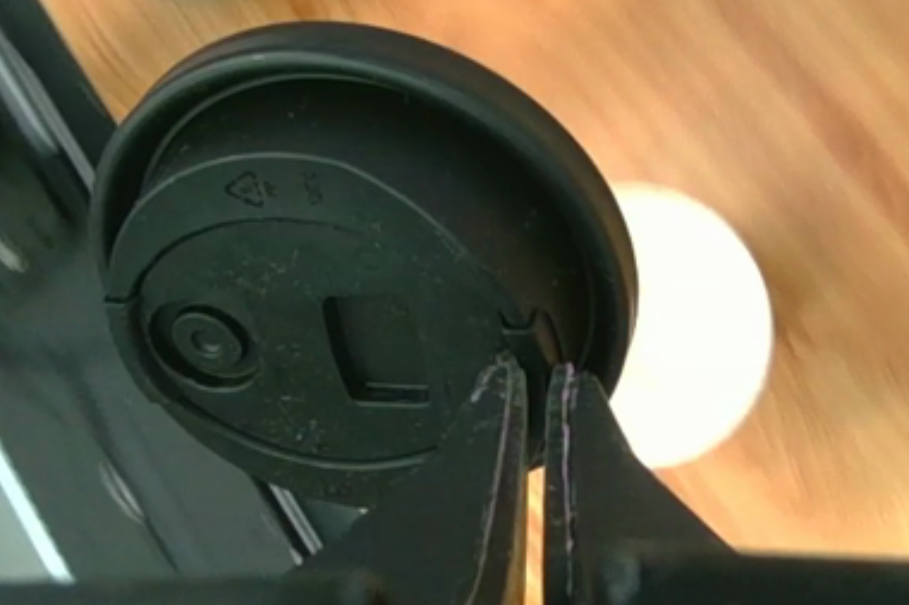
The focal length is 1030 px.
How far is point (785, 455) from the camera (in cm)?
40.9
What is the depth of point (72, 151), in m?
0.54
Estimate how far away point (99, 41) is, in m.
0.53
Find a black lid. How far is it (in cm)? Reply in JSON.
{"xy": [357, 221], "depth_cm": 14.1}
